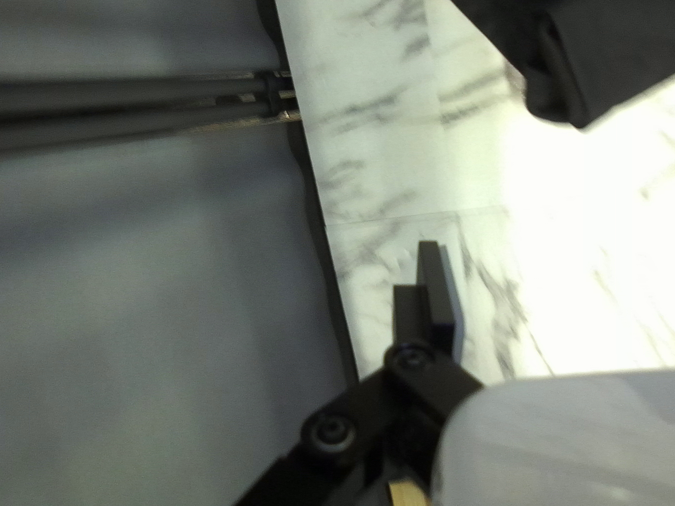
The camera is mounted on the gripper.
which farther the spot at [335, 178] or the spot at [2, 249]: the spot at [335, 178]
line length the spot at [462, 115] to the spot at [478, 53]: 57 mm
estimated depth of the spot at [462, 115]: 491 mm
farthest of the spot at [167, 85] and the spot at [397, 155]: the spot at [397, 155]
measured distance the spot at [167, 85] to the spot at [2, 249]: 183 mm
